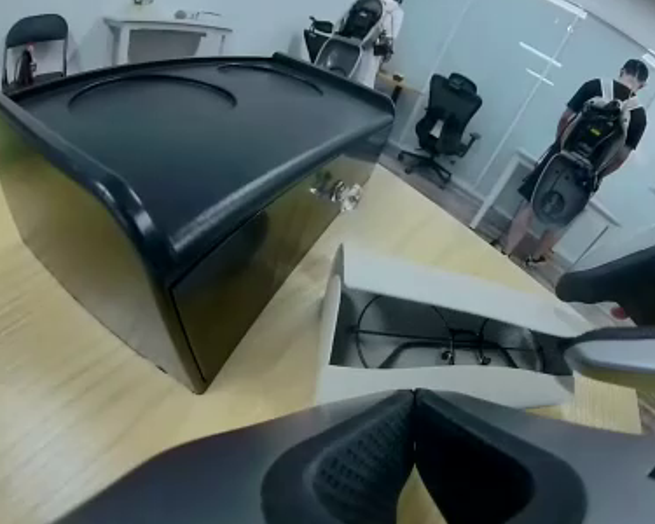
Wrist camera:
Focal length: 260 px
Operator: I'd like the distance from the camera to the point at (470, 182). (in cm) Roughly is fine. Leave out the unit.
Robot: 270
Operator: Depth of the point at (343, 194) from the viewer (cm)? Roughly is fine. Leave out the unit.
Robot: 16
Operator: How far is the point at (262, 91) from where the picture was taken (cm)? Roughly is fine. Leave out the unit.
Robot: 16
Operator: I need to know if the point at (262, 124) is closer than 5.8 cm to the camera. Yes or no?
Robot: No.
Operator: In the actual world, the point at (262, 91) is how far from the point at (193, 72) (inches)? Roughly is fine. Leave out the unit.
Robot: 2
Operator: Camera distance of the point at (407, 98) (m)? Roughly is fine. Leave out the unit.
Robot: 2.68
